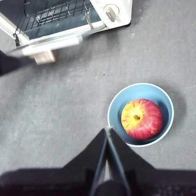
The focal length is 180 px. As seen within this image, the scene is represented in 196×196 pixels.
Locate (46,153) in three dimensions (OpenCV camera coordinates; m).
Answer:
(-0.121, 0.133, 0.447)

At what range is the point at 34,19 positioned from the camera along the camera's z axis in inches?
24.38

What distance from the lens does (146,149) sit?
0.350 meters

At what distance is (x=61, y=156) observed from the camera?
42.6cm

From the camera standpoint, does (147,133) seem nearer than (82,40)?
Yes

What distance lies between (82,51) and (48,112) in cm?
19.9

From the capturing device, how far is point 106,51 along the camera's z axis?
495mm

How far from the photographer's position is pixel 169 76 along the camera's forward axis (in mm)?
387

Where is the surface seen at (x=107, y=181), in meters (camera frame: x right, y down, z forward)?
(0.004, 0.036, 0.079)

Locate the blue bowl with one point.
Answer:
(117, 102)

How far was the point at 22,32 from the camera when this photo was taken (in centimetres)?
56.3

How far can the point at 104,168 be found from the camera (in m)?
0.107

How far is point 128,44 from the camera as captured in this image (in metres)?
0.472

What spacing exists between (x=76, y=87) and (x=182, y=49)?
27.2cm

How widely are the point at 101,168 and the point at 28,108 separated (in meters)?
0.486

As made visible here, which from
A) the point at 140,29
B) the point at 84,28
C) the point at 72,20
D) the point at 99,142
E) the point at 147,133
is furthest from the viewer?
the point at 72,20

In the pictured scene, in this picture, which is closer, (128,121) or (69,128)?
(128,121)

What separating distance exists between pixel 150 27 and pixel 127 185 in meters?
0.462
